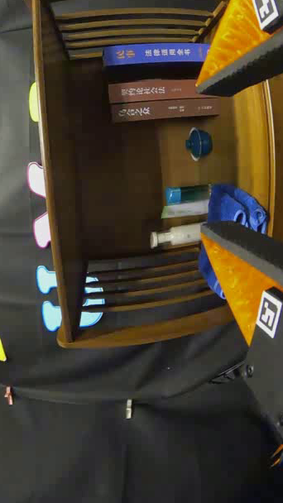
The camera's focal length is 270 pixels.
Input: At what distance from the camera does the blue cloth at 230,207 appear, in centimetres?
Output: 43.7 cm
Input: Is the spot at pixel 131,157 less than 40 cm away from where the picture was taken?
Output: nope
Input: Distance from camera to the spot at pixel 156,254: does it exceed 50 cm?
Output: yep
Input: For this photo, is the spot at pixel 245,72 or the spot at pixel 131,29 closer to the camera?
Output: the spot at pixel 245,72
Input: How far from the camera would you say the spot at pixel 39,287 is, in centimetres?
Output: 110.8 cm
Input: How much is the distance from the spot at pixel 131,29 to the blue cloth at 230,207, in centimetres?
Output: 41.3 cm
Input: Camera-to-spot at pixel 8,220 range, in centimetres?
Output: 101.6 cm
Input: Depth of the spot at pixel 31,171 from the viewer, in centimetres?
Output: 95.5 cm
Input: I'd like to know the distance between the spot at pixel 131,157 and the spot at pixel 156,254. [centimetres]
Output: 27.0 cm
